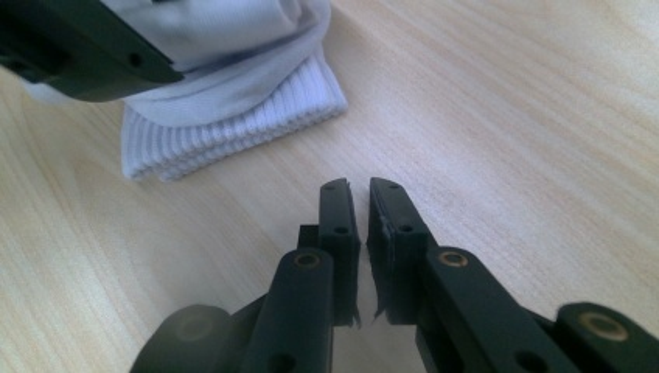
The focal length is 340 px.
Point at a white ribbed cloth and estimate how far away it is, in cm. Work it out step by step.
Position in the image: (168, 151)
Edges: (122, 151), (338, 87)
Apparent size = sqrt((338 - 122)**2 + (151 - 87)**2) = 225 px
True size ~ 7.9 cm
Depth = focal length * true size / apparent size = 340 * 7.9 / 225 = 11.9 cm
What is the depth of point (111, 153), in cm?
13.2
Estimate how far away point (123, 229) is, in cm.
12.5
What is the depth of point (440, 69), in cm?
12.3
